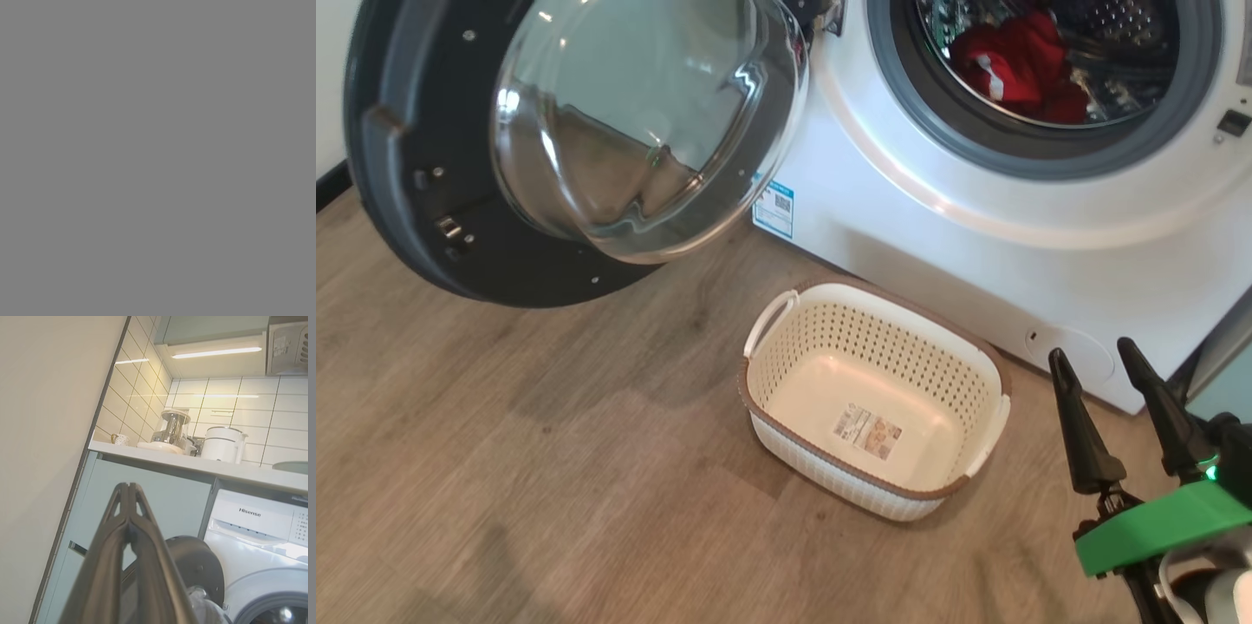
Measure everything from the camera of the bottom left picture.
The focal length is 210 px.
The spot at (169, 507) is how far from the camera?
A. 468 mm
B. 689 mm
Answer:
B
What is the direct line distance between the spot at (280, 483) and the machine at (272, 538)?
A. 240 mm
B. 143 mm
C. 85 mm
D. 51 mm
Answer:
B
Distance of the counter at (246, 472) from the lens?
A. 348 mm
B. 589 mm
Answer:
B
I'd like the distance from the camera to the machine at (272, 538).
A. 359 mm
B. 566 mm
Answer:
B
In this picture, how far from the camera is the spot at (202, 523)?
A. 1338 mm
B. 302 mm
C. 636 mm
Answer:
C
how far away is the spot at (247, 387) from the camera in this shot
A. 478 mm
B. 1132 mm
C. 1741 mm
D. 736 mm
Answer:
B
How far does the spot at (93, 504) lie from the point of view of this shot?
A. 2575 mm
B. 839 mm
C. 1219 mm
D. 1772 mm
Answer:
B
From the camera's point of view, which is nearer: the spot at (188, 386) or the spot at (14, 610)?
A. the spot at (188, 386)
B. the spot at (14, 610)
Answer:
B
